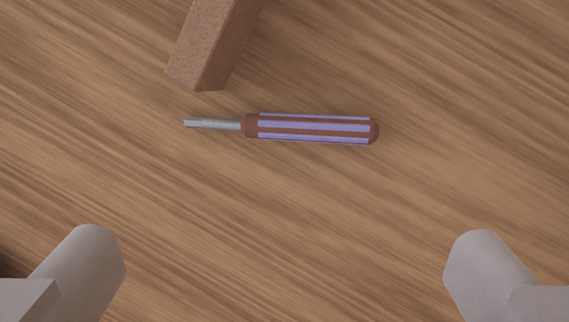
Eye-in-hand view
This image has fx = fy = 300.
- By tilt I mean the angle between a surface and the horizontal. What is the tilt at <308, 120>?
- 53°
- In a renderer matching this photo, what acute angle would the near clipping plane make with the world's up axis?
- 73°
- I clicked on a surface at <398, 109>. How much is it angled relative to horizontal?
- 0°
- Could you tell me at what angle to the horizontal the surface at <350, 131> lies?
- 7°
